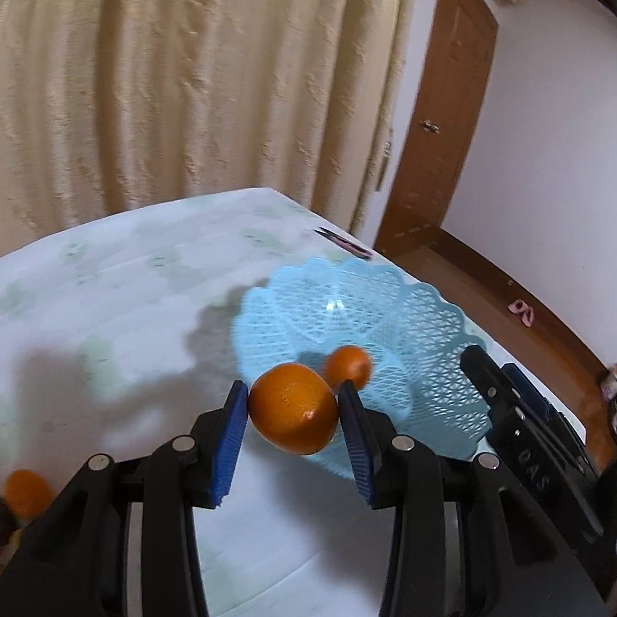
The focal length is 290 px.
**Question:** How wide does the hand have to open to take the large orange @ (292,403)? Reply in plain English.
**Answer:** The physical width of the large orange @ (292,403) comes out to 3.9 centimetres.

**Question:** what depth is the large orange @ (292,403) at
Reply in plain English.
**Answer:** From the lens, the large orange @ (292,403) is about 11.0 centimetres away.

